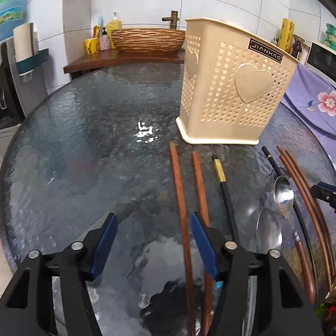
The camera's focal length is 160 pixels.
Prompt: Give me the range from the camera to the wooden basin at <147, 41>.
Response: About 20.6 in.

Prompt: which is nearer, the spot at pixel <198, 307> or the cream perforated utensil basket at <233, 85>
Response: I'd say the spot at pixel <198, 307>.

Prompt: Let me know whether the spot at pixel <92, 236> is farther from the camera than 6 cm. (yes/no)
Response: Yes

